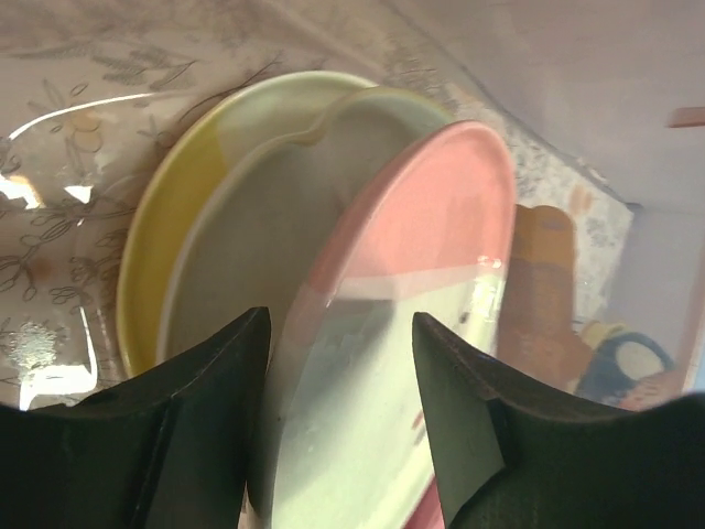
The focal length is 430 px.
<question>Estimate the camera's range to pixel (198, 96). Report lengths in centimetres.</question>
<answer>18 cm</answer>
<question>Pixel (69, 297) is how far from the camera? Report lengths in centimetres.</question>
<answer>16 cm</answer>
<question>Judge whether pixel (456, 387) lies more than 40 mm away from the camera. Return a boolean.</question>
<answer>true</answer>
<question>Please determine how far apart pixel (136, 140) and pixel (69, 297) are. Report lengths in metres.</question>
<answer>0.07 m</answer>
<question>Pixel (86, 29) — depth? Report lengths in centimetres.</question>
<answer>15 cm</answer>
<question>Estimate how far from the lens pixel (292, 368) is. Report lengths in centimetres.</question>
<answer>11 cm</answer>
